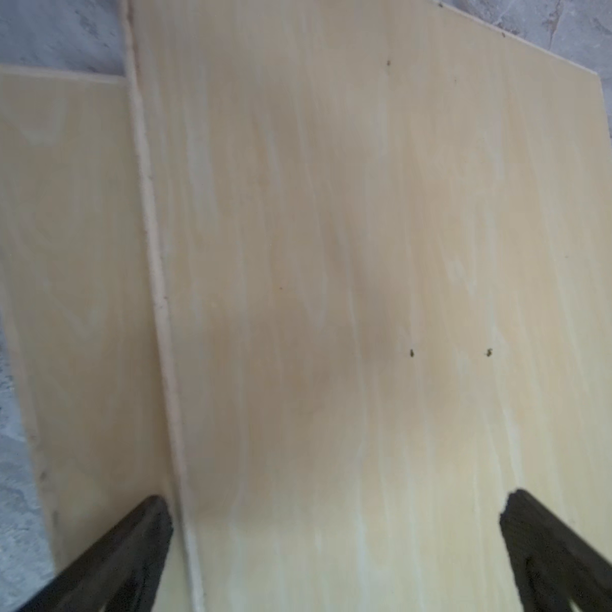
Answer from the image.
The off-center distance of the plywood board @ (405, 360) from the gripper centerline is 28 millimeters to the right.
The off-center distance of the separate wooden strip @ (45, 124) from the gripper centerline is 80 millimeters to the left.
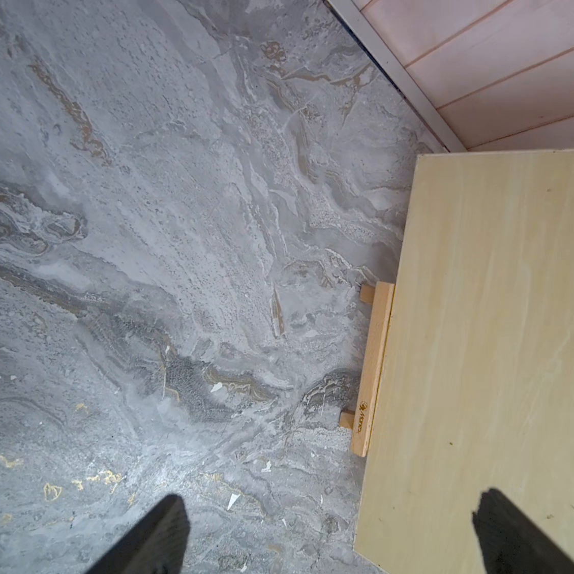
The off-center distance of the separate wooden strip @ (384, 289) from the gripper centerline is 57 millimeters to the right.
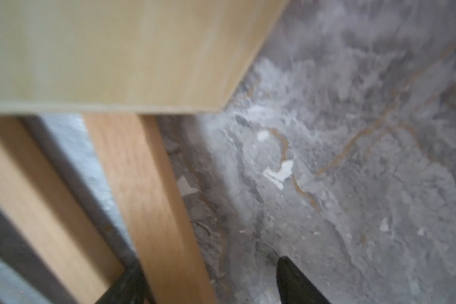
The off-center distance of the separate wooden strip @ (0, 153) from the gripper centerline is 80 millimeters to the left.
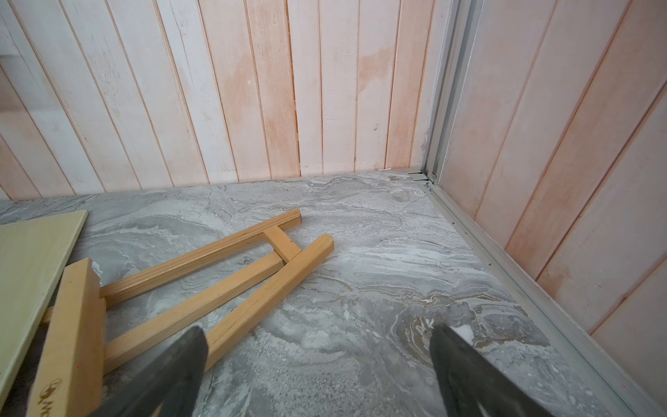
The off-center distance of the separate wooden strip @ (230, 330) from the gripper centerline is 76 millimeters to the left.
